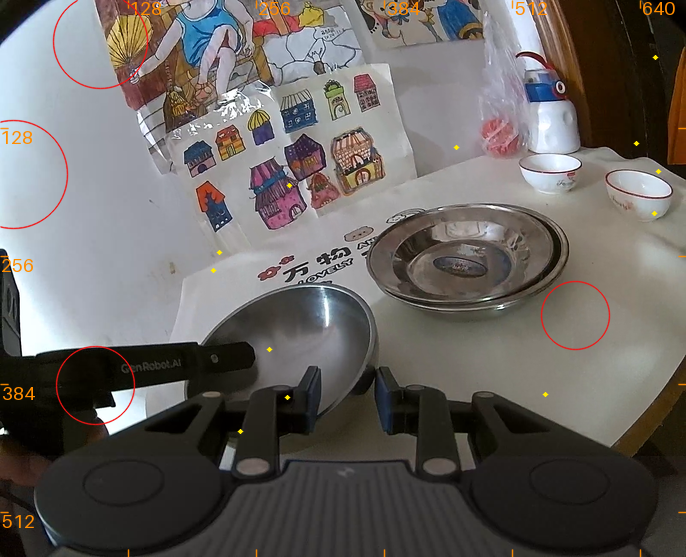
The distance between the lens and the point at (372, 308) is 0.28 m.
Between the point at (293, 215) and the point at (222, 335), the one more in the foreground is the point at (222, 335).
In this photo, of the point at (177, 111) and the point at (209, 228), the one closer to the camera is the point at (177, 111).
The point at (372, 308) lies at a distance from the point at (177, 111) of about 0.42 m.
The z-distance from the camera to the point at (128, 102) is 0.34 m.
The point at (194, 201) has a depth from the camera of 0.46 m.
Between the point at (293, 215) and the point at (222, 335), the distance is 0.36 m.
